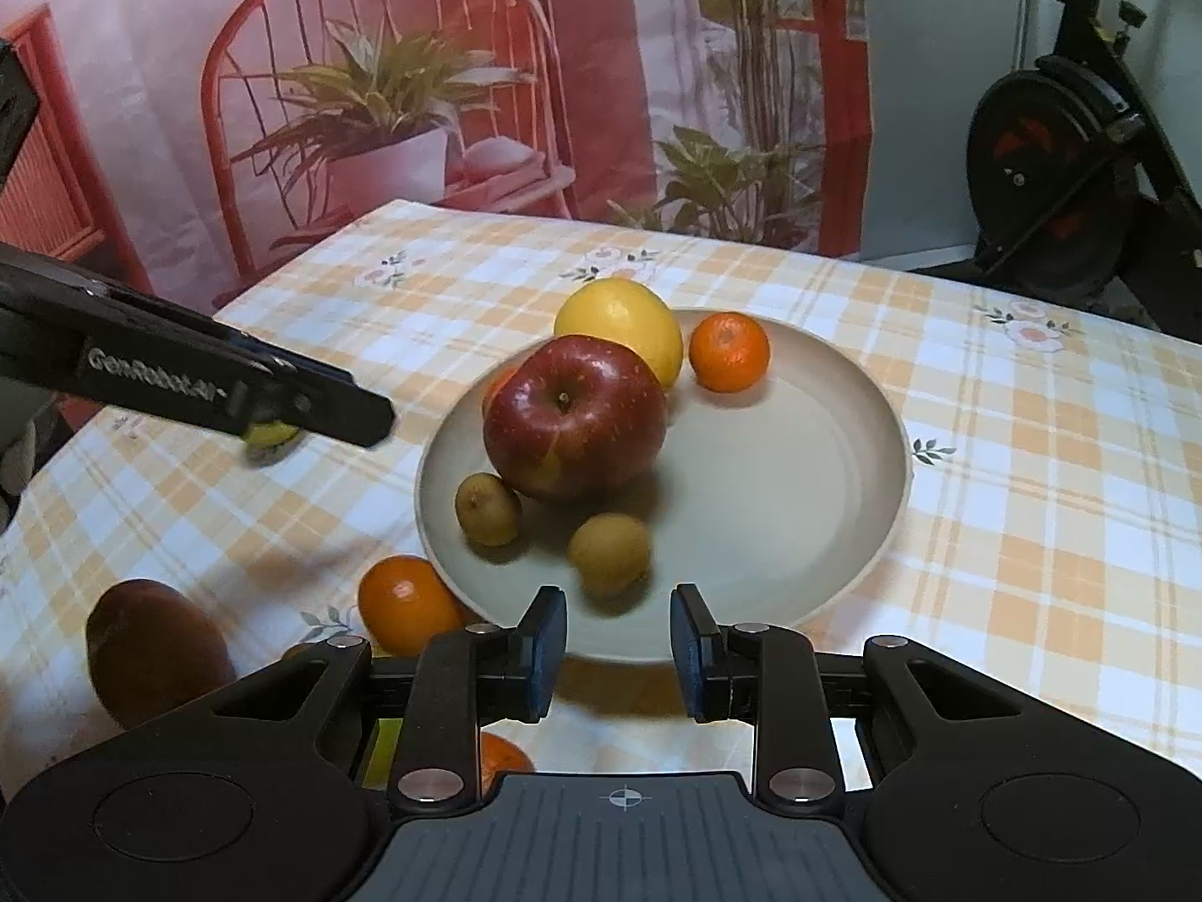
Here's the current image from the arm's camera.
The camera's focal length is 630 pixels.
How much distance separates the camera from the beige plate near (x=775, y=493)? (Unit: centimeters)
24.8 cm
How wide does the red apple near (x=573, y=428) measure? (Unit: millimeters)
67 mm
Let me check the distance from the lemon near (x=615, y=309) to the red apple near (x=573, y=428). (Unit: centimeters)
7.9 cm
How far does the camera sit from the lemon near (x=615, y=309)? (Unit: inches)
10.7 in
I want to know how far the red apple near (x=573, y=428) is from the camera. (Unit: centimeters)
21.5 cm
